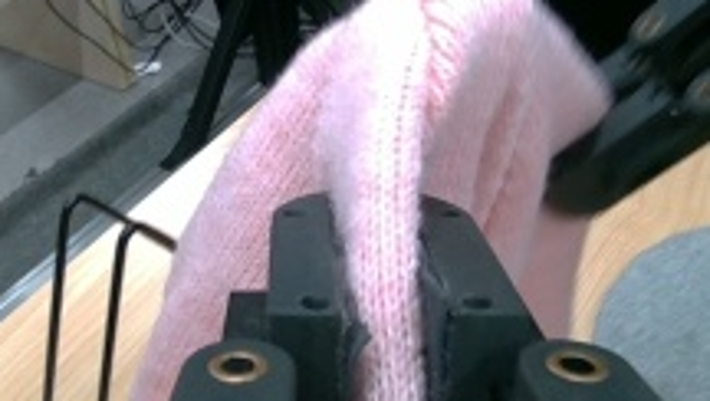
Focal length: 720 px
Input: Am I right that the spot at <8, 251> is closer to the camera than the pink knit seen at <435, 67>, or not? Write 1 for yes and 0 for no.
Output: 0
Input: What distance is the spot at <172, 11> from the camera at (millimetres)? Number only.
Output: 1867
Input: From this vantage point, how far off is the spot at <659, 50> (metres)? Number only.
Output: 0.186
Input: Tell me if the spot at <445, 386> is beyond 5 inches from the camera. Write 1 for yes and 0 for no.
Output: 0
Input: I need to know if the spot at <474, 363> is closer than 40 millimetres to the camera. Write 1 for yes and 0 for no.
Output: 0
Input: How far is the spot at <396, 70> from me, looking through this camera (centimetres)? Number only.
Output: 10.8
